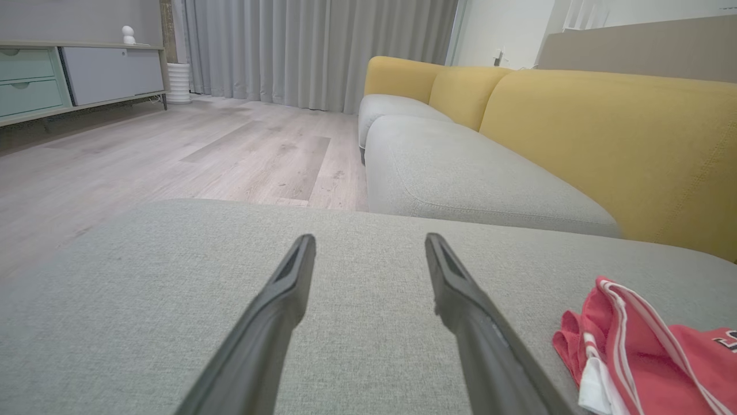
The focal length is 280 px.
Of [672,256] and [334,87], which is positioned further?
[334,87]

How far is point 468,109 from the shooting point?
5.629ft

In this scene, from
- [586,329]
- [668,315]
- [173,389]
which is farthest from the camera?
[668,315]

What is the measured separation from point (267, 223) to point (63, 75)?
2062 millimetres

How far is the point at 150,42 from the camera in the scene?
2.479 metres

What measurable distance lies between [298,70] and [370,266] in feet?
11.712

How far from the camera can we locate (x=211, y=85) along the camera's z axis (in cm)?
329.9

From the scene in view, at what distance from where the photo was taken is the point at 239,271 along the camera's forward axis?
0.895ft

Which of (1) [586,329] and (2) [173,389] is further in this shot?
(1) [586,329]

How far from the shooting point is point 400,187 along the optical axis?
68.7 centimetres

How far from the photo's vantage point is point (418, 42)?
126.75 inches

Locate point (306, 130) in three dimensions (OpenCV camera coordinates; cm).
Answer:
(-52.4, -76.8, 240.5)

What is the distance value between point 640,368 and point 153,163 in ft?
5.914

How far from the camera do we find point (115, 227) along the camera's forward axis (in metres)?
0.330

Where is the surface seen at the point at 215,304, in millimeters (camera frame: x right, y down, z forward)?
(-128, 70, 234)

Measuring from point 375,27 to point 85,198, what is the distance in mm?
3165

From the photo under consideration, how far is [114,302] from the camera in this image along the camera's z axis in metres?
0.227
